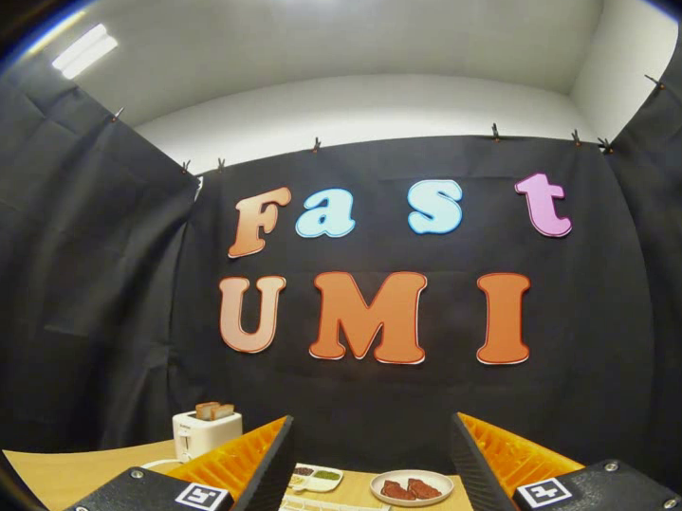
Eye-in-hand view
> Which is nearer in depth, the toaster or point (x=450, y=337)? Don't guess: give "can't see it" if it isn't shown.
toaster
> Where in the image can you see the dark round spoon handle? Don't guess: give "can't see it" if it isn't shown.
can't see it
